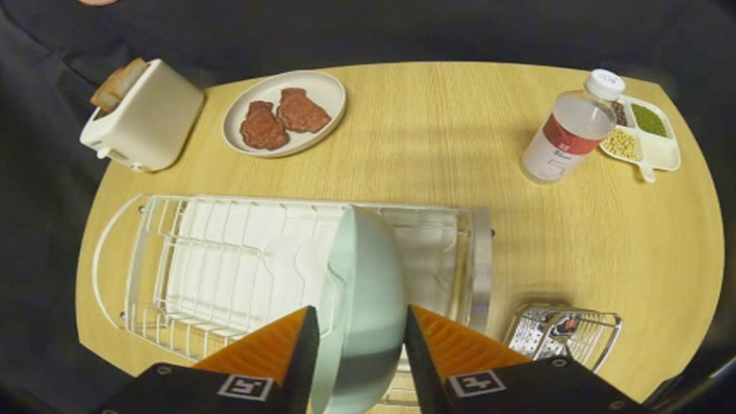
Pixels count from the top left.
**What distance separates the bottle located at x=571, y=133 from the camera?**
I'd estimate 22.2 cm.

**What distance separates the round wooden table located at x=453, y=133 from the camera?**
I'd estimate 37.6 cm.

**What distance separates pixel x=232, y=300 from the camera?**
I'd estimate 36.1 cm.

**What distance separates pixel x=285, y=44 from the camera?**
I'd estimate 46.6 cm.

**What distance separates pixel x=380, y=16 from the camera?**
I'd estimate 39.4 cm.

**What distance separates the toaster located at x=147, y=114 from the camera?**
I'd estimate 38.9 cm.

